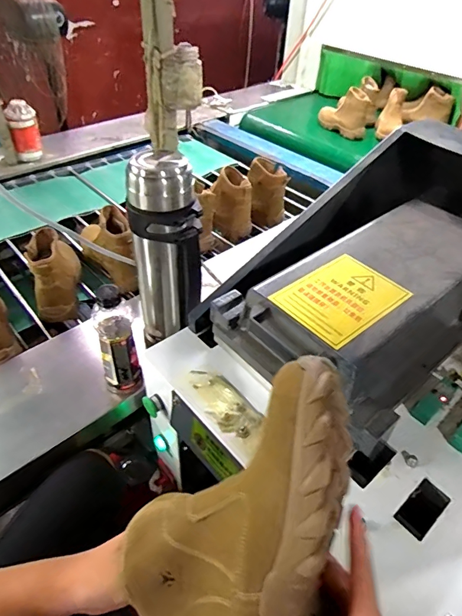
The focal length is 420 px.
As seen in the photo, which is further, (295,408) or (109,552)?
(109,552)

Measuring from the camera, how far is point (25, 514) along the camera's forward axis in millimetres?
677

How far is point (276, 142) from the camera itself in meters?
1.895

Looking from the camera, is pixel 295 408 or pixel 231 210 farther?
pixel 231 210

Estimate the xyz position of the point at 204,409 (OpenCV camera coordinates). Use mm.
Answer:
(-39, 148, 611)

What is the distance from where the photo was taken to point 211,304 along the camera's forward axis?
27.03 inches

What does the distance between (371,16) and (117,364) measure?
2.064 metres

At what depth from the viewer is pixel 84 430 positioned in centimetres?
74.6

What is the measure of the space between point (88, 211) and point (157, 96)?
682 mm

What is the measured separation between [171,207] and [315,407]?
43.4 cm

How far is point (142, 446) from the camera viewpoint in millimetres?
1390

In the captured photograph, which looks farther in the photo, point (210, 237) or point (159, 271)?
point (210, 237)

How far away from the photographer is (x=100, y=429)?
76.9cm

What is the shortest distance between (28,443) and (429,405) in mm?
648

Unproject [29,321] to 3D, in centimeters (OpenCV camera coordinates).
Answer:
(-68.2, 4.7, 141.1)

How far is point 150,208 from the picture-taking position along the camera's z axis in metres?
0.643

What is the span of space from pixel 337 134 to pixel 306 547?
189.8 cm

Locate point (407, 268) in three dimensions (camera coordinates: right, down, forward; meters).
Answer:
(0.281, -0.064, 0.666)

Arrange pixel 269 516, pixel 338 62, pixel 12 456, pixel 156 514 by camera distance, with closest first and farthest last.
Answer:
pixel 269 516, pixel 156 514, pixel 12 456, pixel 338 62

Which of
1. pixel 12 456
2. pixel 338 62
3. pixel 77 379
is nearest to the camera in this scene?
pixel 12 456

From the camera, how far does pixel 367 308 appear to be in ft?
1.930

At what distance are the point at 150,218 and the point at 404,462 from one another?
1.654 feet

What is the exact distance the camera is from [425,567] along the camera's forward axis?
1.544ft
